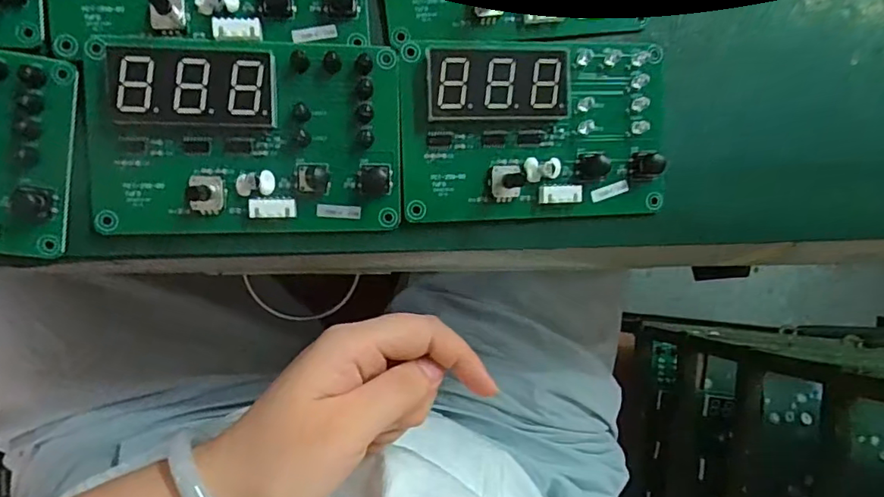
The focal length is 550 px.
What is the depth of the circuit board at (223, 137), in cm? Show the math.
Edge pixels: (87, 135), (400, 135)
True span ≈ 12.6 cm
Span in the image = 400 − 87 = 313 px
Distance from the camera = focal length × true span / span in the image = 550 × 12.6 / 313 = 22.1 cm
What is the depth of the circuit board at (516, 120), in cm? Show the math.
Edge pixels: (400, 129), (663, 129)
True span ≈ 11.5 cm
Span in the image = 663 − 400 = 263 px
Distance from the camera = focal length × true span / span in the image = 550 × 11.5 / 263 = 24.0 cm
